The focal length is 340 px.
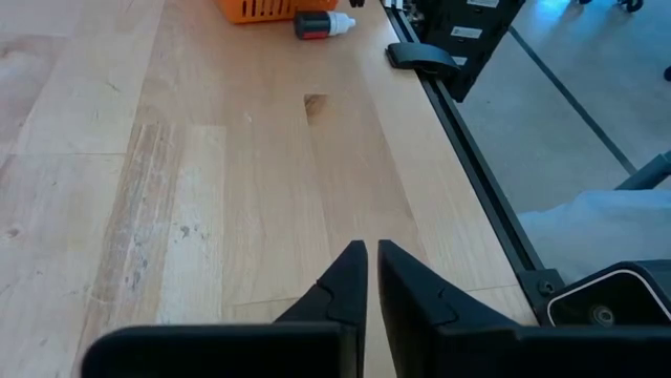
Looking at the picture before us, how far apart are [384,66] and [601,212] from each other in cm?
48.0

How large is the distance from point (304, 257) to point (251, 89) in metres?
0.119

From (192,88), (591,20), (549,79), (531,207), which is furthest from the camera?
(591,20)

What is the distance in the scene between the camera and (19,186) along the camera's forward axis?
14.6 centimetres

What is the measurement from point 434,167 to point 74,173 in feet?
0.609

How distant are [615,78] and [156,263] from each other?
303.8 cm

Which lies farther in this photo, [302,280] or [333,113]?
[333,113]

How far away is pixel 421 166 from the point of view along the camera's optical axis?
20.2 centimetres

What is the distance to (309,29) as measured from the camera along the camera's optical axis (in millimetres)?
253

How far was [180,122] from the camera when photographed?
7.32 inches

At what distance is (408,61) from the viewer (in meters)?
0.257

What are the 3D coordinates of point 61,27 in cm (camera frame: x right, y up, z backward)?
(-17.6, 10.5, -21.3)

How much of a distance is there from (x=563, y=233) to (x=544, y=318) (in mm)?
444

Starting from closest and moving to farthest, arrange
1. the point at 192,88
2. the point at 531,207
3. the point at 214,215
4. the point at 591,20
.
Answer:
the point at 214,215 → the point at 192,88 → the point at 531,207 → the point at 591,20

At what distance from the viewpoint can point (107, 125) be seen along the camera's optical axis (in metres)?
0.174

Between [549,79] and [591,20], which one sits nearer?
[549,79]

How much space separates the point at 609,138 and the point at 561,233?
5.812 ft

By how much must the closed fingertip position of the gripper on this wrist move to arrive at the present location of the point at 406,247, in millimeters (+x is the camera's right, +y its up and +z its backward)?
(23, -8, -57)

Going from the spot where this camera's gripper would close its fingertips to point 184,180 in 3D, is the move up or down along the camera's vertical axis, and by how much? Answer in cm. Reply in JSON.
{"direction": "up", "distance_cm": 2.5}

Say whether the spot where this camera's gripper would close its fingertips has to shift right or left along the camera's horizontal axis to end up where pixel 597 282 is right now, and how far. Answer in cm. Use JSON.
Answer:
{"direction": "right", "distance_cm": 8.9}

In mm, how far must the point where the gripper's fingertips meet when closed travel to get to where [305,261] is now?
50

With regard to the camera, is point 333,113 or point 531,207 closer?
point 333,113

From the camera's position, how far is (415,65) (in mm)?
262

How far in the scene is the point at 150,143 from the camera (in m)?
0.173

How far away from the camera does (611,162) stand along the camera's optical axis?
1.695 m

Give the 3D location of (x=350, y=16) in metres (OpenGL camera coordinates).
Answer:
(0.011, 0.156, -0.299)

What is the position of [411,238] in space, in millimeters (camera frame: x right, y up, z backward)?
(37, -23, -170)
